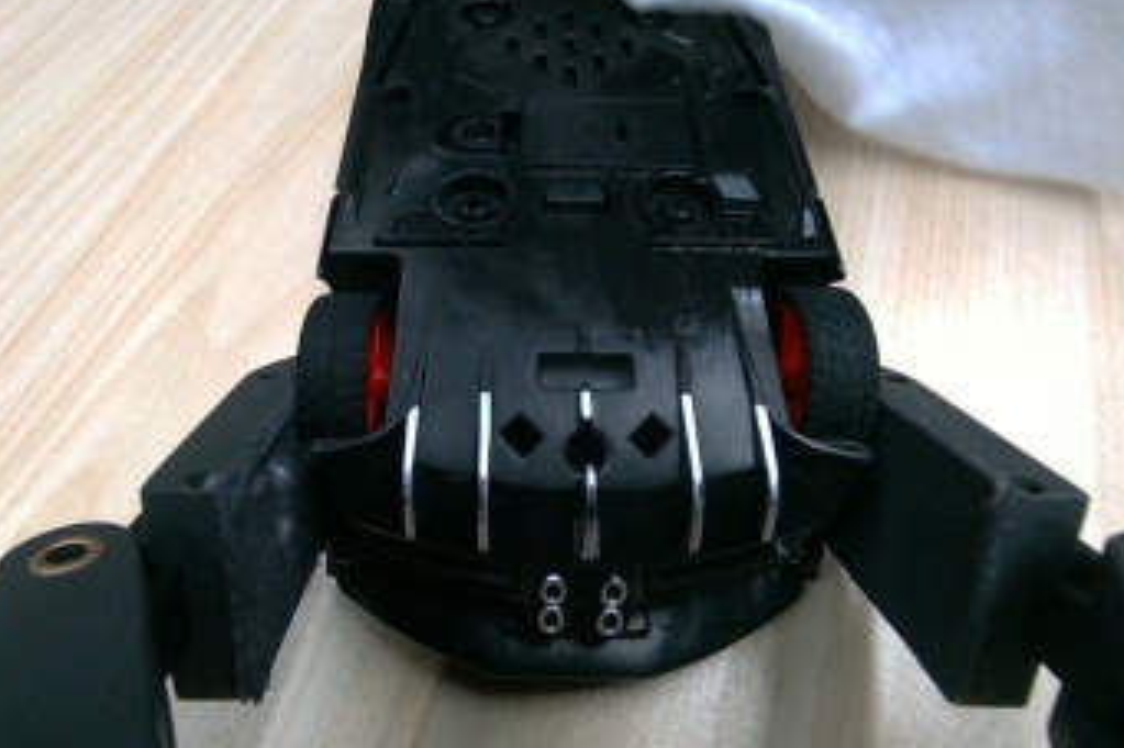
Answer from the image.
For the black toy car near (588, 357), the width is 6.5 centimeters.
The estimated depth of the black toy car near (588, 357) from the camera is 7.6 centimeters.
